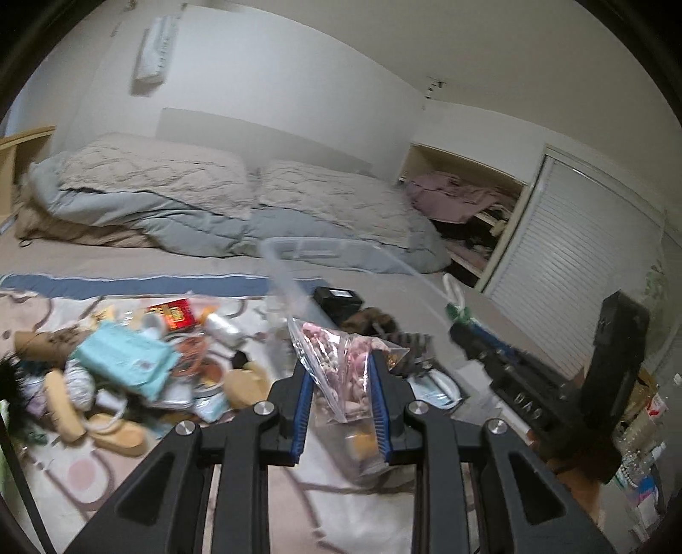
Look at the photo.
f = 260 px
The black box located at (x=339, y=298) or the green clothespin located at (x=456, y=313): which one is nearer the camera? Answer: The closer one is the green clothespin.
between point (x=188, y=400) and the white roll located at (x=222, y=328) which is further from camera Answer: I'd go with the white roll located at (x=222, y=328).
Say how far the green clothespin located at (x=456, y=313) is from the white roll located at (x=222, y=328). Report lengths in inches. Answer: That's roughly 14.6 in.
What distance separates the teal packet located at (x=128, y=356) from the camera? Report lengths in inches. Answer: I'd say 9.6 in.
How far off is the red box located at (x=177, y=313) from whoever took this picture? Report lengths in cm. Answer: That's 39.9 cm.
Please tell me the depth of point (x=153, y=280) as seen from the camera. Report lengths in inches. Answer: Estimated at 19.0 in.
